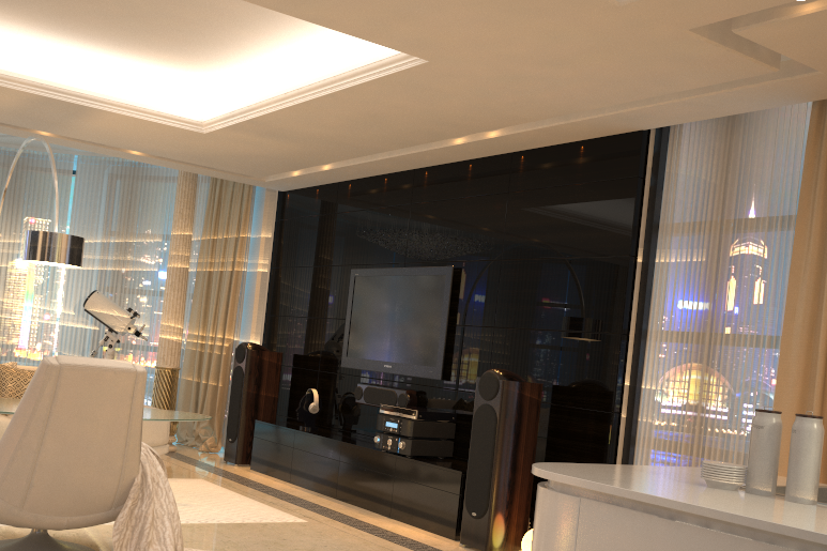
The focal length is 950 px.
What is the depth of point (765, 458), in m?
2.325
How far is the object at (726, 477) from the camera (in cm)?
241.3
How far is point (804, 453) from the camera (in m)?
2.236
